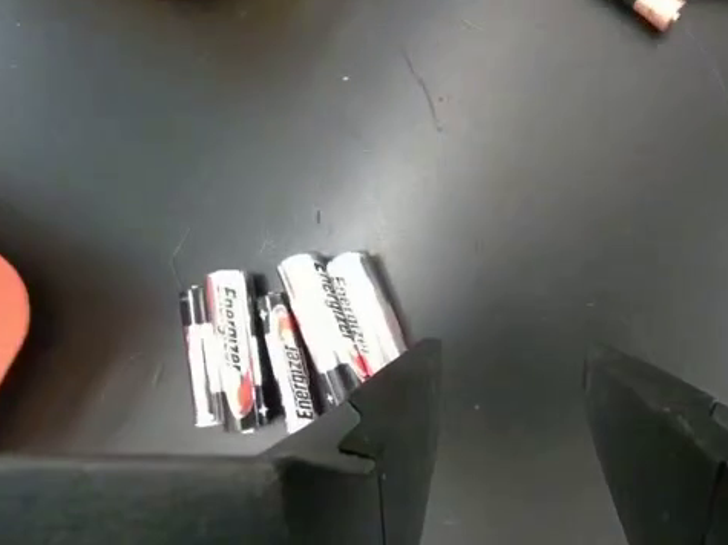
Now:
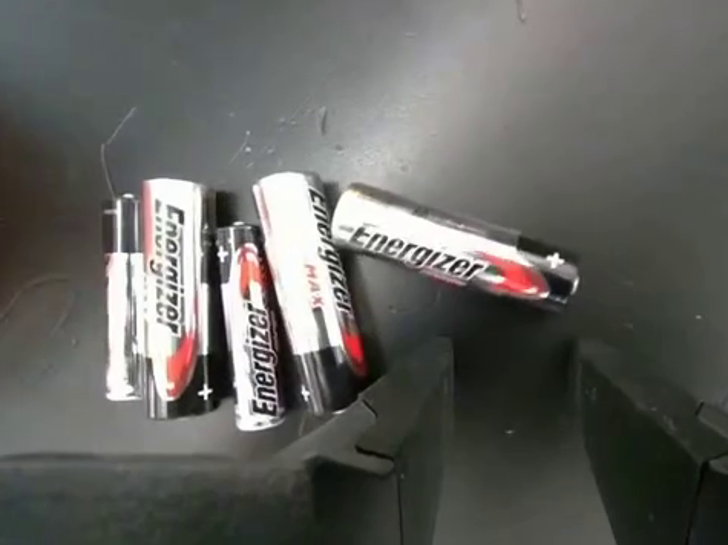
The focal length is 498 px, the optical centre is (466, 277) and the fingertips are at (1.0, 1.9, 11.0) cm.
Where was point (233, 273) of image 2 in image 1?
[272, 326]
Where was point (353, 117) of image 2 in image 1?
[336, 209]
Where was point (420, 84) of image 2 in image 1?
[379, 183]
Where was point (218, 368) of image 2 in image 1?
[270, 391]
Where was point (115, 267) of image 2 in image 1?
[192, 334]
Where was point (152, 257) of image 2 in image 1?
[218, 323]
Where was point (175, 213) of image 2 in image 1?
[230, 292]
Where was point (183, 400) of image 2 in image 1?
[249, 417]
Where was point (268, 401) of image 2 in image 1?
[307, 410]
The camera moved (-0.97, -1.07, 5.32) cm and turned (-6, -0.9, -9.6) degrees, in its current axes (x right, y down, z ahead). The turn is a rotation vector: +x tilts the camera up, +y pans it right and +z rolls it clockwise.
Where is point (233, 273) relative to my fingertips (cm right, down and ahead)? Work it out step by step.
Same point in image 1: (272, 326)
Lens distortion: small
Without the rotation = (272, 326) rotated by (6, 0.9, 9.6) degrees = (280, 242)
Parallax in x = 280 − 233 = 47 px
Pixels from centre = 280 − 466 = -186 px
Depth = (focal length × move right − pixels from centre × move ahead) / parallax = (498 × (-0.97) − (-186) × 5.32) / 47 = (-483.06 − (-989.52)) / 47 = 506.46 / 47 = 10.8 cm
Right of the camera = (x − centre x) × depth / focal length = (233 − 466) × 10.8 / 498 = -5.1 cm
Down from the camera = (y − centre y) × depth / focal length = (273 − 277) × 10.8 / 498 = -0.1 cm
Offset = (right, down, depth) − fingertips = (-5.1, -0.1, 10.8) − (1.0, 1.9, 11.0) = (-6.1, -2.0, -0.2) cm
Would the fingertips close on that exact spot? no
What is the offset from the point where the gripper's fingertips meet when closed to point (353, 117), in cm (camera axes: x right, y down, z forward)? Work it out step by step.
Same point in image 1: (336, 209)
Lens distortion: small, but the shift is too small to rely on once the turn is undone
Estimated depth ≈ 10.9 cm
Right of the camera = (x − centre x) × depth / focal length = (353 − 466) × 10.9 / 498 = -2.5 cm
Down from the camera = (y − centre y) × depth / focal length = (117 − 277) × 10.9 / 498 = -3.5 cm
Offset = (right, down, depth) − fingertips = (-2.5, -3.5, 10.9) − (1.0, 1.9, 11.0) = (-3.5, -5.4, -0.1) cm
Would the fingertips close on that exact spot? no
